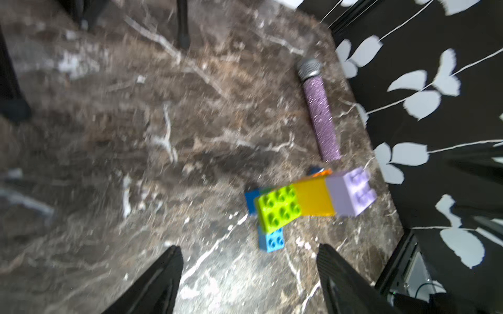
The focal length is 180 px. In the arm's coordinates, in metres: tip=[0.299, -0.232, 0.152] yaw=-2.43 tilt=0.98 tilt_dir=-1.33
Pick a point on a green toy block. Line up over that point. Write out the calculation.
Green toy block: pixel (296, 202)
Going straight down, the gripper lands at: (179, 237)
Offset right in the picture: about 0.088 m
Offset up in the picture: about 0.033 m
Picture right, in the arm's axes = (cos(yaw), sin(yaw)) = (cos(-2.43), sin(-2.43)) = (-0.757, -0.653)
Picture up, in the arm's axes = (-sin(yaw), cos(yaw)) = (0.653, -0.757)
Move = offset right * picture right + offset up * picture up = 0.088 * (-0.757, -0.653) + 0.033 * (0.653, -0.757) = (-0.045, -0.082) m
Target = tip + move = (0.299, -0.232) + (-0.045, -0.082) = (0.254, -0.314) m
Distance to move = sqrt((-0.045)^2 + (-0.082)^2) = 0.094 m
Already lined up (within 0.02 m)? 0.094 >= 0.02, so no
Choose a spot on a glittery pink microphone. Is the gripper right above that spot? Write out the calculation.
Glittery pink microphone: pixel (320, 114)
Going straight down, the gripper lands at: (179, 237)
Offset right in the picture: about 0.267 m
Offset up in the picture: about 0.229 m
Picture right, in the arm's axes = (cos(yaw), sin(yaw)) = (cos(-2.43), sin(-2.43)) = (-0.757, -0.653)
Picture up, in the arm's axes = (-sin(yaw), cos(yaw)) = (0.653, -0.757)
Move = offset right * picture right + offset up * picture up = 0.267 * (-0.757, -0.653) + 0.229 * (0.653, -0.757) = (-0.053, -0.348) m
Target = tip + move = (0.299, -0.232) + (-0.053, -0.348) = (0.246, -0.580) m
Distance to move = sqrt((-0.053)^2 + (-0.348)^2) = 0.352 m
Lined up (within 0.02 m)? 0.352 >= 0.02, so no
